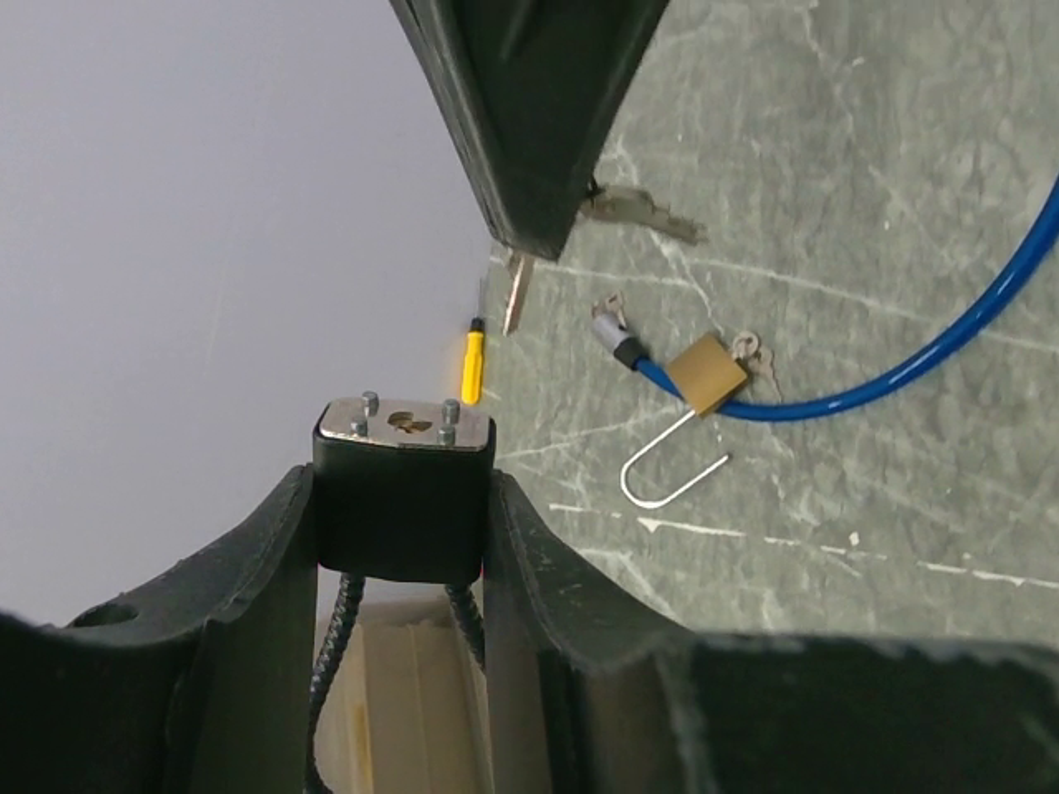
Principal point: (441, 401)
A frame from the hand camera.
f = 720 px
> What are the coordinates, in cm, of the small key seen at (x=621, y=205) in a camera-centered frame with axes x right, y down, z forward?
(3.8, -4.1, 15.1)
> Hey, could you tell me where the black lock sits relative to the gripper camera? Give me x, y, z in cm, with the axes defined as x right, y down, z forward.
(-0.7, 0.9, 12.8)
